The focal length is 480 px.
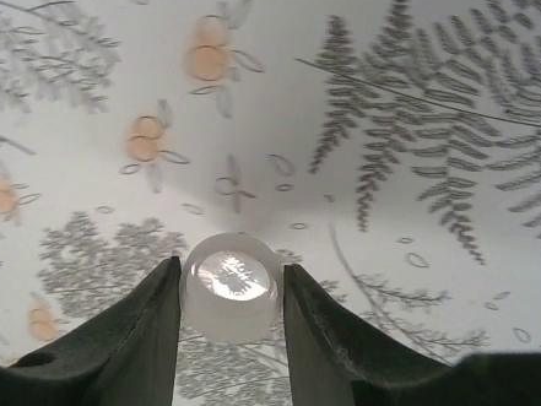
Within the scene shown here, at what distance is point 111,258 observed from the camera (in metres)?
0.182

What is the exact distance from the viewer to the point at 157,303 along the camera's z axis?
10.3cm

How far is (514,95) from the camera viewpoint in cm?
15.2

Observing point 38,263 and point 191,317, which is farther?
point 38,263

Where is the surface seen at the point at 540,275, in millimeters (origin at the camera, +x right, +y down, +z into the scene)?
(95, 25, 175)

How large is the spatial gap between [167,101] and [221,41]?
26 mm

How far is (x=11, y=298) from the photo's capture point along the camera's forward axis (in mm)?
192

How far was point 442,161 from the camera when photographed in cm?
16.1

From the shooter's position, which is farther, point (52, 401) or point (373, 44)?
point (373, 44)

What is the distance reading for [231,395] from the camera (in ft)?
0.674

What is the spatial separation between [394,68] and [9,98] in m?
0.128

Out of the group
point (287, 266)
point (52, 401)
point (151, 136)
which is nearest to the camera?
point (52, 401)

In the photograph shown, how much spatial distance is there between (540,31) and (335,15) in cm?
5.9

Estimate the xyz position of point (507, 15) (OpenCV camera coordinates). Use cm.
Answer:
(6.8, -5.4, 14.3)

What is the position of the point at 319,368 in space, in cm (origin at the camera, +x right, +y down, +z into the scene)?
(0.8, 2.8, 8.3)

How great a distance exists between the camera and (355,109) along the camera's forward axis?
15.6cm

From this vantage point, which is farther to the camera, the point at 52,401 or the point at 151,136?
the point at 151,136

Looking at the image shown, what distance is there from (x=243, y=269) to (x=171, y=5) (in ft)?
0.273

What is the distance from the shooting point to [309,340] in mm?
93

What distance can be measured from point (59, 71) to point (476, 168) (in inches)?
5.53

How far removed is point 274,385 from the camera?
0.662ft

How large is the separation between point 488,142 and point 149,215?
11.7cm

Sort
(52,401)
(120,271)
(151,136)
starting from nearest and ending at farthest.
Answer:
1. (52,401)
2. (151,136)
3. (120,271)
